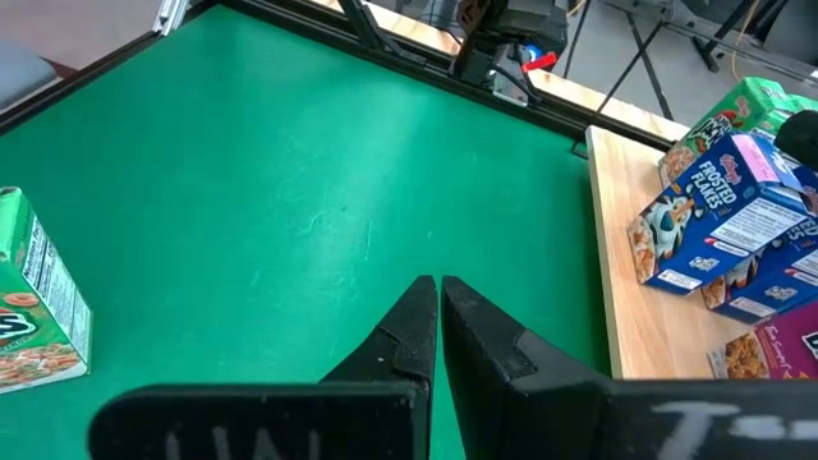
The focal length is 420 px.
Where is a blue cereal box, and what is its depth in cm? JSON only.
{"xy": [734, 202], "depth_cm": 29.0}
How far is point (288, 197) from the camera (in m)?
0.377
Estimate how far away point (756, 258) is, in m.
0.329
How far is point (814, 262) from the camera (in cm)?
29.9
